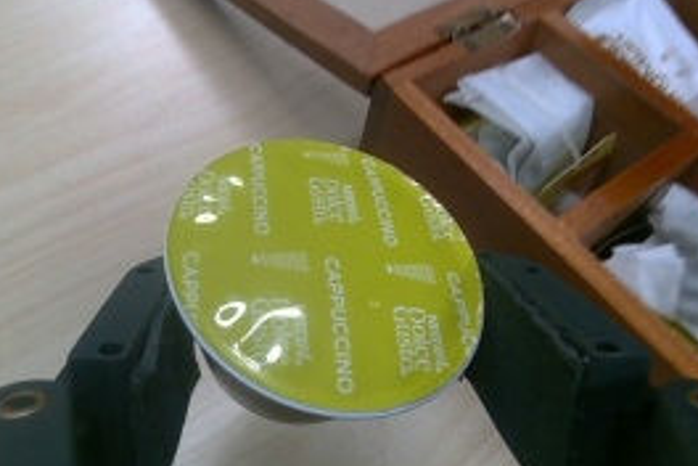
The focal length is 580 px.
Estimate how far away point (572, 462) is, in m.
0.07
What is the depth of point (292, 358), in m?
0.08
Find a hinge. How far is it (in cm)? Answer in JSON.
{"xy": [490, 25], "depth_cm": 18.0}
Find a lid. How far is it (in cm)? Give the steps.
Location: (326, 289)
Endpoints: (170, 279), (479, 279)
Apparent span = 479 - 170 = 309 px
Real span ≈ 4.8 cm
Distance = focal length × real span / apparent span = 580 × 4.8 / 309 = 9.0 cm
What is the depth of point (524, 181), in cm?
16.3
